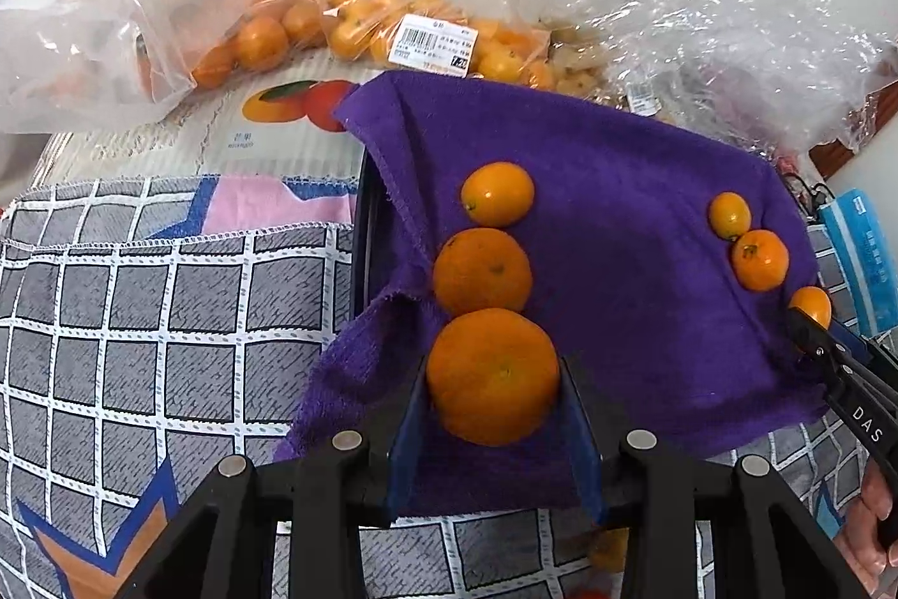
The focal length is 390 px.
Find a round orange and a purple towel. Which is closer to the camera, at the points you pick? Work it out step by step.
Round orange: pixel (493, 365), depth ≈ 10.3 cm
Purple towel: pixel (639, 296), depth ≈ 20.6 cm
Comparison: 10.3 < 20.6
Closer to the camera: round orange
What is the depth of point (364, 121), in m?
0.168
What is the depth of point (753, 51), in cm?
21.2
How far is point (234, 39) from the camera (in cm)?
18.6
